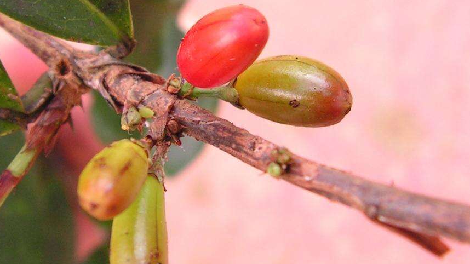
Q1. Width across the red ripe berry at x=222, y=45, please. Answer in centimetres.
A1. 0.7 centimetres

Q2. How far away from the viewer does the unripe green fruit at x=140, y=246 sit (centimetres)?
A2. 8.3 centimetres

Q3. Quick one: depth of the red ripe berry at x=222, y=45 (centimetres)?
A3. 8.7 centimetres

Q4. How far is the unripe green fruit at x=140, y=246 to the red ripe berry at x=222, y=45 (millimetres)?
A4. 22 millimetres

